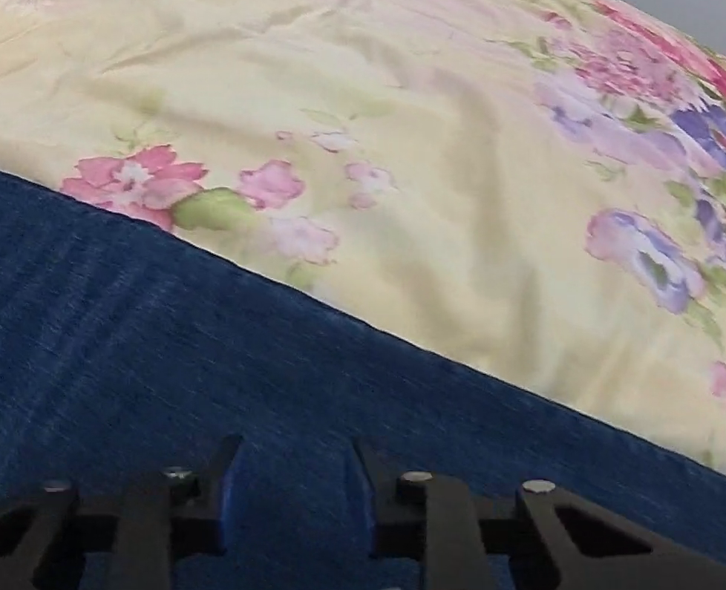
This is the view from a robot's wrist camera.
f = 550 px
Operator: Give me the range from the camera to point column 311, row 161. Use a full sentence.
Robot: Point column 311, row 161 lies at roughly 29.0 centimeters from the camera.
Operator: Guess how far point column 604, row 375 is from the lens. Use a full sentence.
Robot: The distance from the camera to point column 604, row 375 is 23.2 centimeters.
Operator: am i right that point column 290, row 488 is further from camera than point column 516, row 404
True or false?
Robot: False
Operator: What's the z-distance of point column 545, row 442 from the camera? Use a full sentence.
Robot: Point column 545, row 442 lies at roughly 20.6 centimeters from the camera.
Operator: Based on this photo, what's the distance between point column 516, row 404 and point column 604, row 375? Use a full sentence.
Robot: Measured point to point, point column 516, row 404 and point column 604, row 375 are 5.6 centimeters apart.
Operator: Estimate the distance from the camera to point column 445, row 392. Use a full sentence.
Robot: The z-distance from the camera to point column 445, row 392 is 20.9 centimeters.
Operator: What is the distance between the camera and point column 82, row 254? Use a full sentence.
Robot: The scene depth at point column 82, row 254 is 22.2 centimeters.
